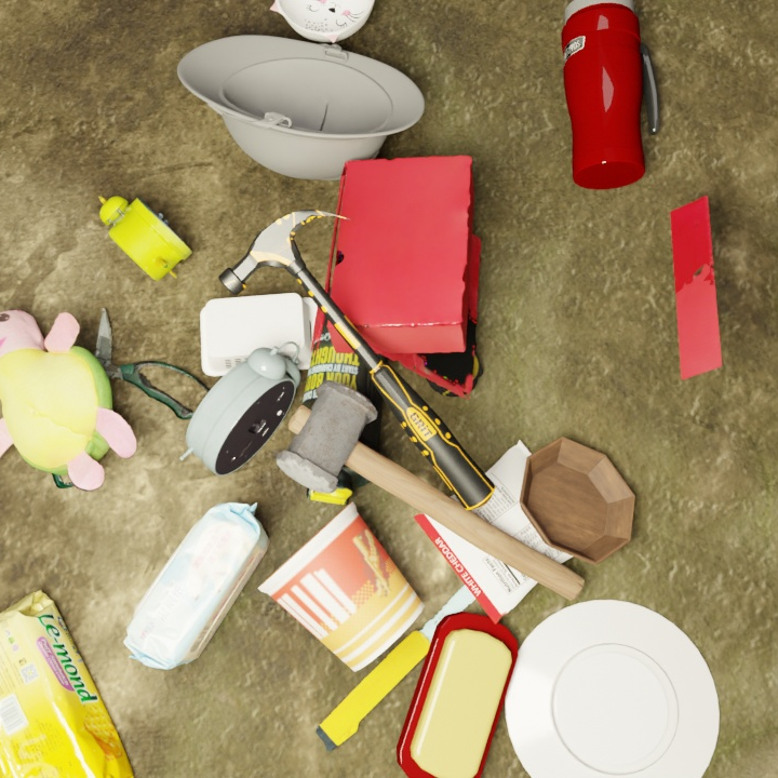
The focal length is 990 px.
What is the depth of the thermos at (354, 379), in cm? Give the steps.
Edge pixels: (325, 316), (339, 505)
Physical span parallel to the image plane ≈ 19.6 cm
Span in pixels = sqrt((339 - 325)^2 + (505 - 316)^2) = 190 px
Depth = focal length * physical span / span in pixels = 990 * 19.6 / 190 = 102.1 cm
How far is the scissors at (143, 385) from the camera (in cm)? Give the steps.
Edge pixels: (107, 311), (56, 485)
Physical span parallel to the image plane ≈ 19.7 cm
Span in pixels = sqrt((107 - 56)^2 + (485 - 311)^2) = 181 px
Depth = focal length * physical span / span in pixels = 990 * 19.7 / 181 = 107.8 cm
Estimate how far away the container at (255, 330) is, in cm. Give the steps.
Edge pixels: (200, 338), (313, 330)
Physical span parallel to the image plane ≈ 12.1 cm
Span in pixels = sqrt((313 - 200)^2 + (338 - 330)^2) = 113 px
Depth = focal length * physical span / span in pixels = 990 * 12.1 / 113 = 106.0 cm
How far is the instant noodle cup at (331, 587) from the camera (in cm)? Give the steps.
Edge pixels: (302, 545), (393, 644)
Physical span parallel to the image plane ≈ 13.1 cm
Span in pixels = sqrt((393 - 302)^2 + (644 - 545)^2) = 134 px
Depth = focal length * physical span / span in pixels = 990 * 13.1 / 134 = 96.8 cm
